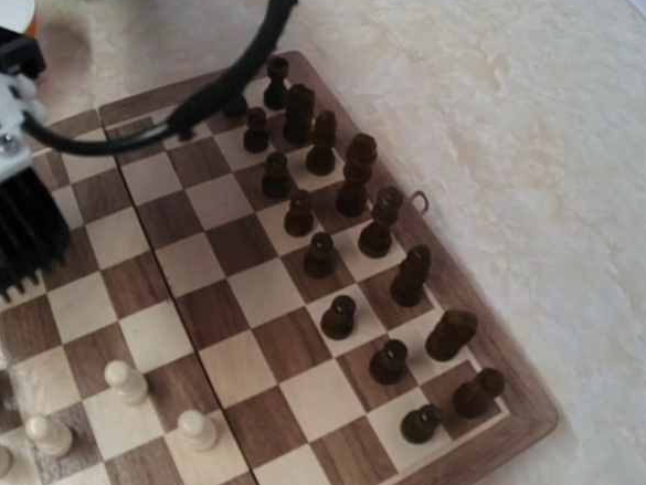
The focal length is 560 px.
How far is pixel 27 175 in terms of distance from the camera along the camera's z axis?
0.15 m

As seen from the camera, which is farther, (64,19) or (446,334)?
(64,19)

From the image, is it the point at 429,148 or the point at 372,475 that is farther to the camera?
the point at 429,148

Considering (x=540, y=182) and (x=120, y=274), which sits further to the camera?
(x=540, y=182)

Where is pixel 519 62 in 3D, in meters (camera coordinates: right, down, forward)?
(0.161, -0.147, 0.436)

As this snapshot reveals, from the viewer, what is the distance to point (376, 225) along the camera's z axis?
0.923 ft

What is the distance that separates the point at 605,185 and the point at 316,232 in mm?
220

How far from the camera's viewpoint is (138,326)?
0.869 ft

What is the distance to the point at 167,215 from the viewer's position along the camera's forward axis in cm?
29.9

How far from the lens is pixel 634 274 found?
0.34 meters

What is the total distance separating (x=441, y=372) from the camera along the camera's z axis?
26.8cm

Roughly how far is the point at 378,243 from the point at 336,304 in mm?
51

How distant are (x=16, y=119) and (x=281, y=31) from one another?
0.08m

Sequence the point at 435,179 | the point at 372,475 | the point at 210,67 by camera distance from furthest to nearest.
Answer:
the point at 210,67
the point at 435,179
the point at 372,475

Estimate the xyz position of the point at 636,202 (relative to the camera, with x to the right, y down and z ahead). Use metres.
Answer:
(0.223, -0.028, 0.371)

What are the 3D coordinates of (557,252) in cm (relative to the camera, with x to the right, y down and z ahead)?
(14.8, 0.6, 34.2)

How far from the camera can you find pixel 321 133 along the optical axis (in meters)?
0.30

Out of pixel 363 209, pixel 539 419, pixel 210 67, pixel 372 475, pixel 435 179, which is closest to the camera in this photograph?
pixel 372 475

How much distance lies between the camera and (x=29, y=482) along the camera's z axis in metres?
0.22

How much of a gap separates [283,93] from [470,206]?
138 millimetres

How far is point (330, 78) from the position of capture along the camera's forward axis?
40.3 centimetres

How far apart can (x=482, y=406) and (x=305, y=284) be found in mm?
105

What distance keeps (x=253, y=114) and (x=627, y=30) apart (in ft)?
1.30
